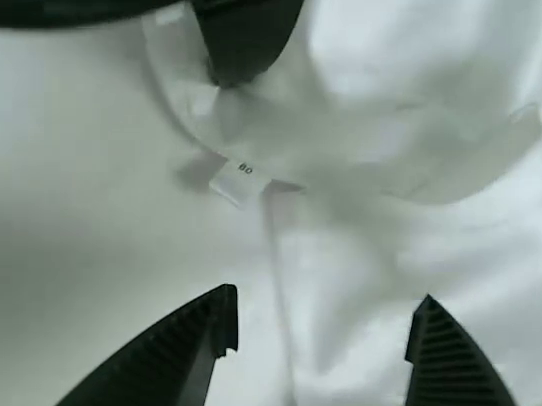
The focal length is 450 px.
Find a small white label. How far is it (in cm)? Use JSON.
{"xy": [240, 182], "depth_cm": 15.1}
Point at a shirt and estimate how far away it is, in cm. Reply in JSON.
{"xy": [413, 195], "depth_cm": 16.0}
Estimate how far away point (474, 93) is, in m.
0.16
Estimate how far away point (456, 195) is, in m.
0.16
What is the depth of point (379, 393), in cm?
16.3
